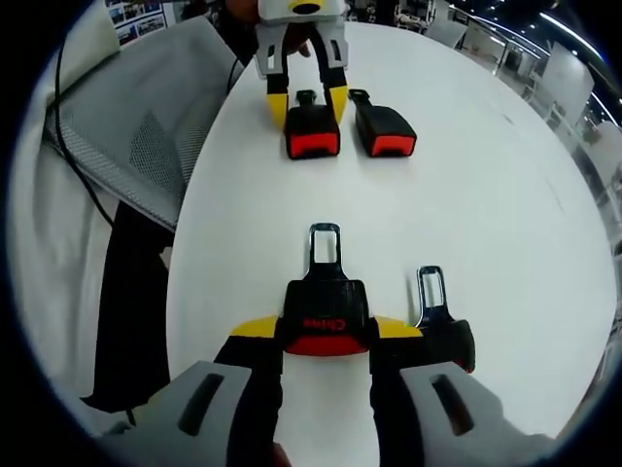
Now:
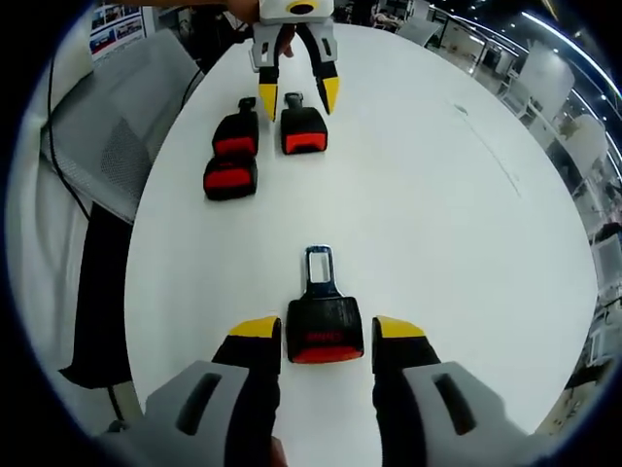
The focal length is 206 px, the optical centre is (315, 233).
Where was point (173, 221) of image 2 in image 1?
[237, 232]
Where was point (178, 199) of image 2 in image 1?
[241, 205]
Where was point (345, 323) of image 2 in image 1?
moved
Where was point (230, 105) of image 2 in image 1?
hidden
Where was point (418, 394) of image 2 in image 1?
on the gripper
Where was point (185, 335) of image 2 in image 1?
hidden
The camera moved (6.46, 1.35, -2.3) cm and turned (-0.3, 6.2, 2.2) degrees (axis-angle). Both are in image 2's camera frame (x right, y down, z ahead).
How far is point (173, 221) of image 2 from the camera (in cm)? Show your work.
Match in image 1: (237, 232)
Lens distortion: too large to triangulate
Estimated depth ≈ 17.3 cm
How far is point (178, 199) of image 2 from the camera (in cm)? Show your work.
Match in image 1: (241, 205)
Lens distortion: too large to triangulate
Estimated depth ≈ 18.5 cm
